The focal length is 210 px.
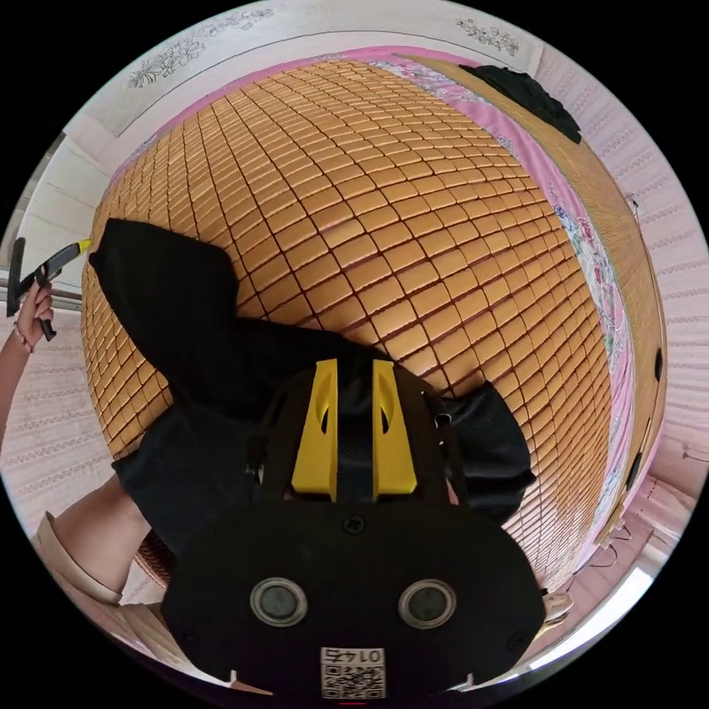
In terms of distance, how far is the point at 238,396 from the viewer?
166 millimetres

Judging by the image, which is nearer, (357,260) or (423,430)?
(423,430)

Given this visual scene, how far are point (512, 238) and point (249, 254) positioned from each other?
277mm

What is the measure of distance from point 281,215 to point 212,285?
0.092 metres

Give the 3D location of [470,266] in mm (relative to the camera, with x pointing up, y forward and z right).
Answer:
(90, 168, 107)

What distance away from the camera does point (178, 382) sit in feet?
0.523

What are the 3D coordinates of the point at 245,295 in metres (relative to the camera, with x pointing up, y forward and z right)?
(0.058, 0.163, -0.100)

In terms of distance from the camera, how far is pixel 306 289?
164 mm

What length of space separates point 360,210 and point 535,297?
0.211 meters

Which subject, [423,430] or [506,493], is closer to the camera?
[423,430]

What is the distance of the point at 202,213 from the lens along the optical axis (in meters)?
0.152

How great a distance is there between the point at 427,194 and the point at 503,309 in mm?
140

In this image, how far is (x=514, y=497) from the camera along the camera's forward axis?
0.569ft

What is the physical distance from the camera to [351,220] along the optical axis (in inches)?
6.35

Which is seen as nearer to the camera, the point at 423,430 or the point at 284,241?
the point at 423,430

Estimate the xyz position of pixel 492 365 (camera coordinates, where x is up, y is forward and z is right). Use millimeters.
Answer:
(-4, 176, 131)

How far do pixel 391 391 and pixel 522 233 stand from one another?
0.843 ft

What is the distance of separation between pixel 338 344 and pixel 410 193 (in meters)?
0.167

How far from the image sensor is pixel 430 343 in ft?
0.560

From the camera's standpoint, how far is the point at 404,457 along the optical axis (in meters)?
0.066

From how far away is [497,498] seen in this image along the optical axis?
0.174 metres
